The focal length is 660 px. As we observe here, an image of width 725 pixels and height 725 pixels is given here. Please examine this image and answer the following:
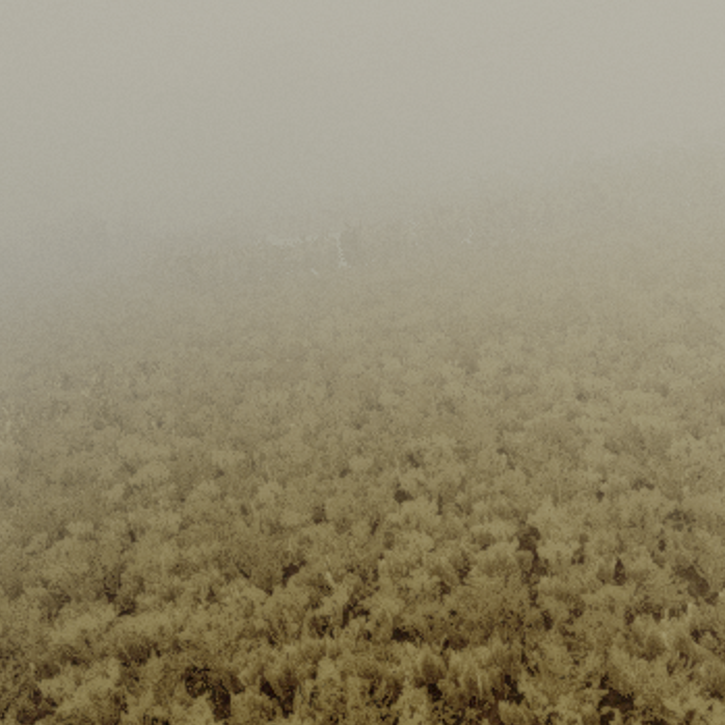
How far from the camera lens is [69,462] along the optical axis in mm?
12129

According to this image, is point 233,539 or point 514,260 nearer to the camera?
point 233,539

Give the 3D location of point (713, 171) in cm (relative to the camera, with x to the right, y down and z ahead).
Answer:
(1501, -817, 2750)

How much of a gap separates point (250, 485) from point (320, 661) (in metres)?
4.63

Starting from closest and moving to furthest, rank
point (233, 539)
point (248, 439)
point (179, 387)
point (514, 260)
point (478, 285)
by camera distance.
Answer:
point (233, 539) < point (248, 439) < point (179, 387) < point (478, 285) < point (514, 260)

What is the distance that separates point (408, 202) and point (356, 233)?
14.6m

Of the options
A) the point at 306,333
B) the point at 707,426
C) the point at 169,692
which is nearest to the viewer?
the point at 169,692

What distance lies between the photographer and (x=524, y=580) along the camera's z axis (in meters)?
7.17

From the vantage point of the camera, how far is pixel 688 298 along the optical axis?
1441cm

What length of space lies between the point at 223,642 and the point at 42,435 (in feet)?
29.3

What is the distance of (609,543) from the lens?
7380 millimetres

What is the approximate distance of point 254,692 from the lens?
6.56 metres

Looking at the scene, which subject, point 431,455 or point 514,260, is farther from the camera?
point 514,260

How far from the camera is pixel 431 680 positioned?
646 cm

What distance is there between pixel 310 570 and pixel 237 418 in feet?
18.4

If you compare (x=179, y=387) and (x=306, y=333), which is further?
(x=306, y=333)

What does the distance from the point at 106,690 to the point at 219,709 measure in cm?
109

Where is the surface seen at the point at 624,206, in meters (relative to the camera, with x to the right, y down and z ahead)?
(10.97, -6.53, 27.15)

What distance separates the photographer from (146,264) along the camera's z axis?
114 feet

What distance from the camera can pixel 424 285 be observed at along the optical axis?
2116 cm

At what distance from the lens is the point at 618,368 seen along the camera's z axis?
40.9ft

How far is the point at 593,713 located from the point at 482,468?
4.15m
